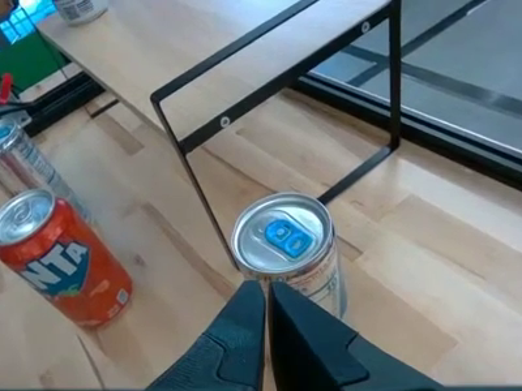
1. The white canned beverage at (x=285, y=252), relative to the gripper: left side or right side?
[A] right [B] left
A
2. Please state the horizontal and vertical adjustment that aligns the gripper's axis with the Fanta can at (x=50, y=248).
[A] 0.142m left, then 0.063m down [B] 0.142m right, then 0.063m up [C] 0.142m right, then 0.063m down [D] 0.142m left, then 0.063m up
A
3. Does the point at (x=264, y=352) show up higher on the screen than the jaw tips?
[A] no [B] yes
A
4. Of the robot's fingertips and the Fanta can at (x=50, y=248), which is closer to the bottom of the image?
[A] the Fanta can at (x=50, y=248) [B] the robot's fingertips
B
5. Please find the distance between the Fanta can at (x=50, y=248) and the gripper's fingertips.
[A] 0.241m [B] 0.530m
A
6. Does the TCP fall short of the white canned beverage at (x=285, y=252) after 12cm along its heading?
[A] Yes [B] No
B
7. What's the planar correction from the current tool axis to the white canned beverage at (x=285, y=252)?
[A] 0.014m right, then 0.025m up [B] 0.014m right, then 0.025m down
B
